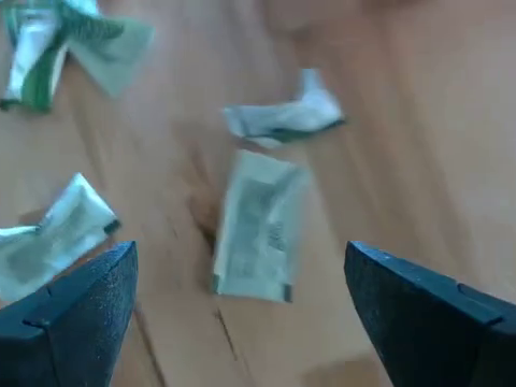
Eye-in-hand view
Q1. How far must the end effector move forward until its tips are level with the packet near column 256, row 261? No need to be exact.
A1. About 0.03 m

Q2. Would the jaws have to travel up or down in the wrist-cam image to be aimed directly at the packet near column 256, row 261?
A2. Down

